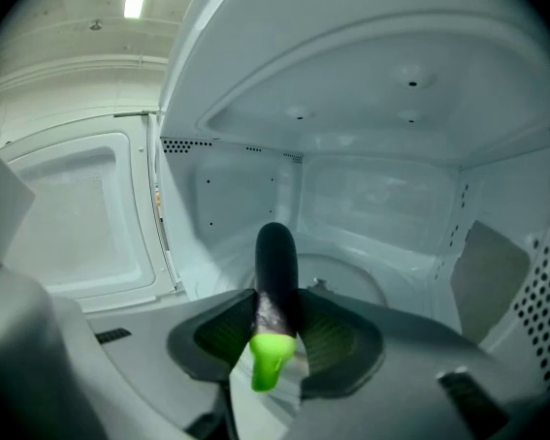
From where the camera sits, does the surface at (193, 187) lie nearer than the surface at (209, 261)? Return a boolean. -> true
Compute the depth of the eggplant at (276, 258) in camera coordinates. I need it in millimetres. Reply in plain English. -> Its depth is about 116mm.
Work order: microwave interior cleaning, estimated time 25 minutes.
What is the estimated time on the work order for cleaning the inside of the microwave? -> The estimated time is 25 minutes.
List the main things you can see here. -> Gripper fingers, toy eggplant, open microwave, microwave door, ceiling light
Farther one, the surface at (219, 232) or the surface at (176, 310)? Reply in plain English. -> My answer is the surface at (219, 232).
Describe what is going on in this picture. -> A gripper is holding a dark, rounded object with a bright green end in front of an open microwave. The microwave's inside is white, with groups of small holes in its walls, and its door is swung open on the left. Part of the ceiling with a light shows in the upper left.
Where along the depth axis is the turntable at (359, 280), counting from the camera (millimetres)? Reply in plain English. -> Looks like 181mm.
